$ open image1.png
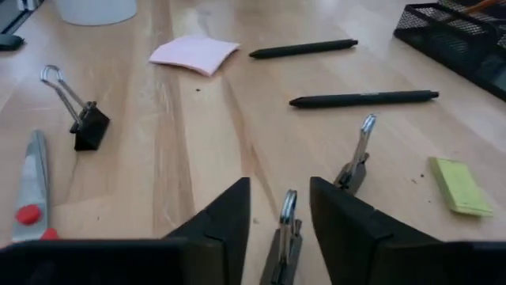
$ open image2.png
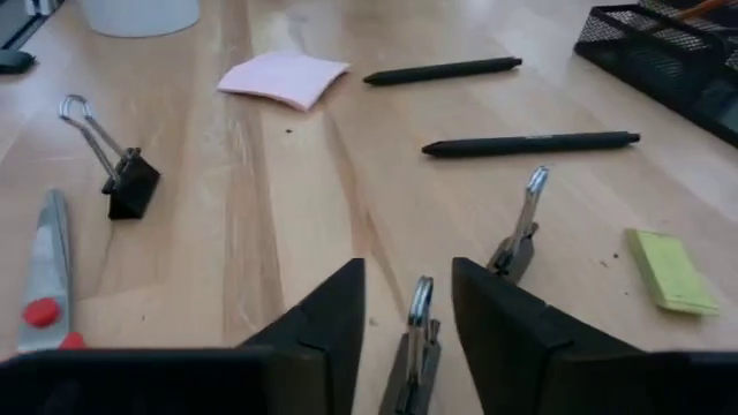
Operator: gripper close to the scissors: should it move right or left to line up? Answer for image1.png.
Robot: left
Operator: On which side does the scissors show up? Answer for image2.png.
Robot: left
